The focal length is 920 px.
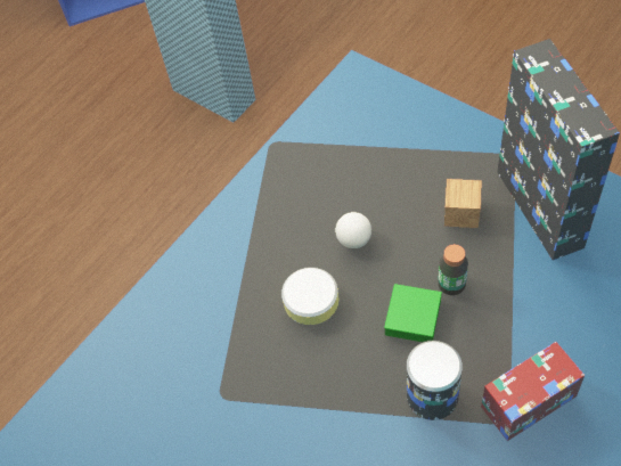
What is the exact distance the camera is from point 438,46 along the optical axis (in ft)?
9.37

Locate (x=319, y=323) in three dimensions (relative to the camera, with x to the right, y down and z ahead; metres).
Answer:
(0.014, 0.136, 1.386)

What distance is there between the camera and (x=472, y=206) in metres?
1.42

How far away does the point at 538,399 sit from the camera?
1217mm

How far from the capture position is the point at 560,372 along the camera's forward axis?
1236 millimetres

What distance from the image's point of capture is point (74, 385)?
4.501 ft

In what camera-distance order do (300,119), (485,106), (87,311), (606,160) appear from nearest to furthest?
1. (606,160)
2. (300,119)
3. (87,311)
4. (485,106)

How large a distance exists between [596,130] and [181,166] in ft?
5.47

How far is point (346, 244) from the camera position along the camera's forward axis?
1431 millimetres

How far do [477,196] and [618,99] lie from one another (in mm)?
1444

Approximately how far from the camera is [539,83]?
1244mm

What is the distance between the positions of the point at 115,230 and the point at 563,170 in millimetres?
1594

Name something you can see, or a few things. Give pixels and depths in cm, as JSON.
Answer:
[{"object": "box", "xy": [531, 391], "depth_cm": 122.4}, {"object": "bottle", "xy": [452, 270], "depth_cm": 134.3}, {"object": "can", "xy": [433, 379], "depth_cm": 120.7}]

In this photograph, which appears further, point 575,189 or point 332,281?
point 332,281

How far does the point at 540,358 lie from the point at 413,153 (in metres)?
0.46

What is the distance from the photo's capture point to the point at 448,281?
1.37 metres

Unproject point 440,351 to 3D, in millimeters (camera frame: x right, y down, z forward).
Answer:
(175, 159, 1229)

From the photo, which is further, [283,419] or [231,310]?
[231,310]
